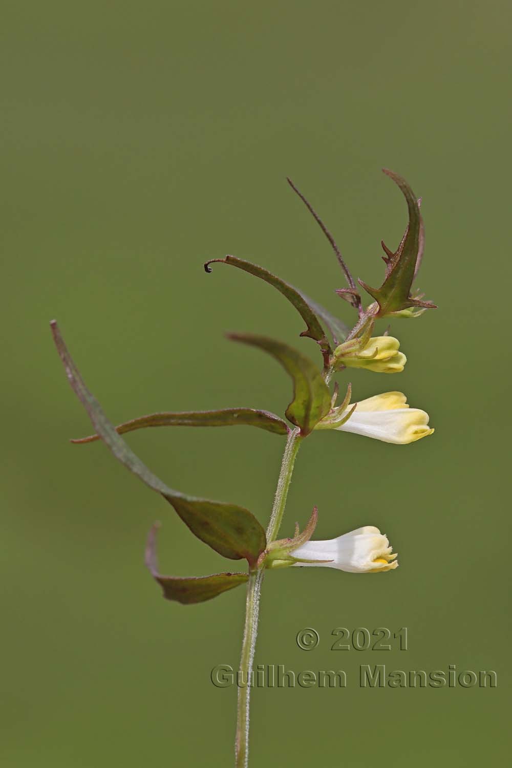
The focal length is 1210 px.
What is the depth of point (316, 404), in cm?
15.1
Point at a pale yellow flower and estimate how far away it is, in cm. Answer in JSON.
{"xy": [350, 552], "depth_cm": 16.1}
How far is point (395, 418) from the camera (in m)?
0.164
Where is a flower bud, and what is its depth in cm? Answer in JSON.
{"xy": [372, 356], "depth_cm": 15.9}
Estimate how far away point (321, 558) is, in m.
0.160
